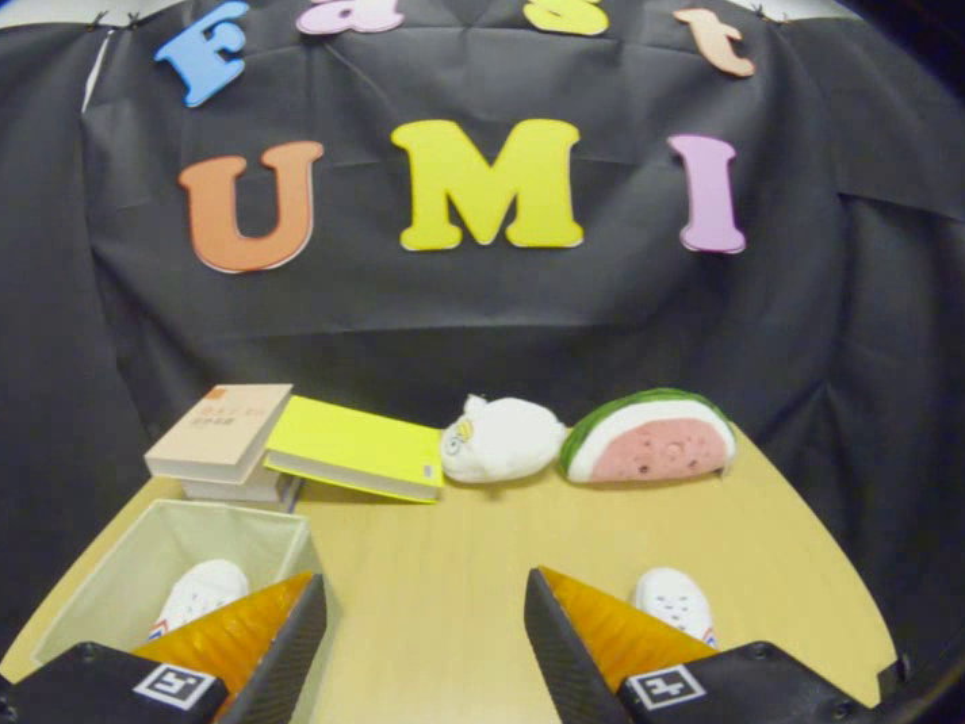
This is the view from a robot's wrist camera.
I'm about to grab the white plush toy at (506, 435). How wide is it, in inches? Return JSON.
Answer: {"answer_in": 7.5}
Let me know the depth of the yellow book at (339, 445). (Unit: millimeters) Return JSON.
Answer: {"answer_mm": 624}
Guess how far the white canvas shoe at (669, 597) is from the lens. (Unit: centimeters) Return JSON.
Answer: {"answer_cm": 34.4}
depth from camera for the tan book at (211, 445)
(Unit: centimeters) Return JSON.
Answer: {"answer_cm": 57.4}
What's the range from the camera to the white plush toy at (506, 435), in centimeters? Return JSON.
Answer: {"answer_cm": 63.5}
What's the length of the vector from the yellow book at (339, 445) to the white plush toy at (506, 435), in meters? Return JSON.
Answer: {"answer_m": 0.246}
